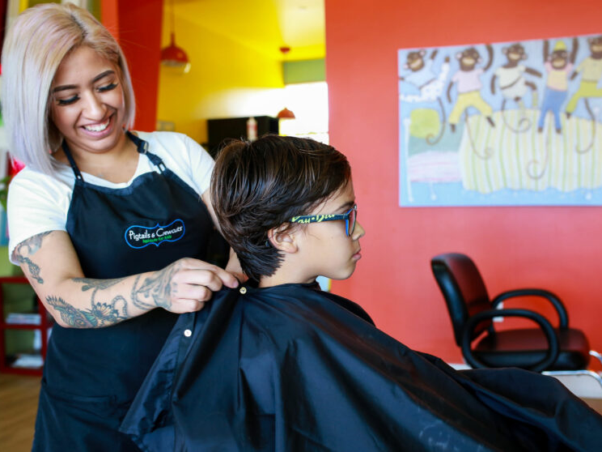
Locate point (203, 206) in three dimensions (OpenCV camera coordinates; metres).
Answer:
(-0.26, -0.05, 1.39)

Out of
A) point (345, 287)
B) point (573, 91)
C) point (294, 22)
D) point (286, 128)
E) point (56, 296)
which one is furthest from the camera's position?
point (286, 128)

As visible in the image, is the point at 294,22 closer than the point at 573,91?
No

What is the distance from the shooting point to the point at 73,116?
3.96 ft

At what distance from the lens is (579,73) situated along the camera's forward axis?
2802 mm

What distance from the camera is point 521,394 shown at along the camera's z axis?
1.10 metres

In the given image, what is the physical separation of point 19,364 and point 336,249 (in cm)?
343

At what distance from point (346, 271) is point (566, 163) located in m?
2.17

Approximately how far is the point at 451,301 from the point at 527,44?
1549 millimetres

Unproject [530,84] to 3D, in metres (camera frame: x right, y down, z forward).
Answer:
(1.26, -0.78, 2.87)

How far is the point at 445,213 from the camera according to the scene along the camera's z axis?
3.09 meters

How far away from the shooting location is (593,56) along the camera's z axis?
9.12 feet

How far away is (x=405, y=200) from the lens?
3.12 m

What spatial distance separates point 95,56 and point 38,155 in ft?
0.88

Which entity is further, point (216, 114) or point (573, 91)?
point (216, 114)

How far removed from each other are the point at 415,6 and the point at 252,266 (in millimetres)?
2364

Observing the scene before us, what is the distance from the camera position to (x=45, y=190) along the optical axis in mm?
1194

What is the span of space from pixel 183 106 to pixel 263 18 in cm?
141

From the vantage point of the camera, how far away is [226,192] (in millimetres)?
1180

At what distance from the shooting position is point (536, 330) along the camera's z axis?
2.56 metres

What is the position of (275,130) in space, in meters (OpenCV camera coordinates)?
(-0.36, -1.33, 7.31)

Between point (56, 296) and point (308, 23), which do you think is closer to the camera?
point (56, 296)

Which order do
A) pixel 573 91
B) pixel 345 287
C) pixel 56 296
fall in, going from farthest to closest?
pixel 345 287 → pixel 573 91 → pixel 56 296
